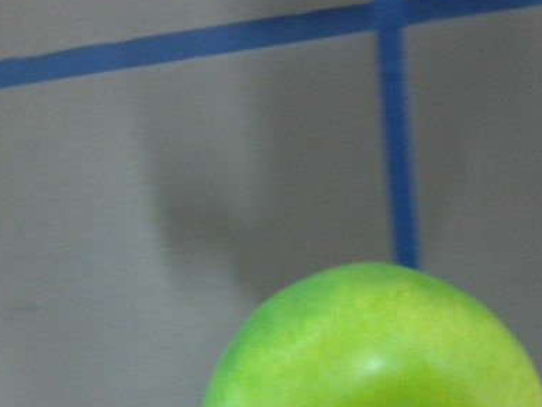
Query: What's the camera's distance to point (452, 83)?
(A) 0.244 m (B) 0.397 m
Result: A
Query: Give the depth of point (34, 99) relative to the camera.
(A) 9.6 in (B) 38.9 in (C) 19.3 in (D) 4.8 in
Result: A
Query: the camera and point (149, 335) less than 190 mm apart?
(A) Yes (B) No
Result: B
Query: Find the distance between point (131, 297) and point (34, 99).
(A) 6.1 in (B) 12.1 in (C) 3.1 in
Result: C
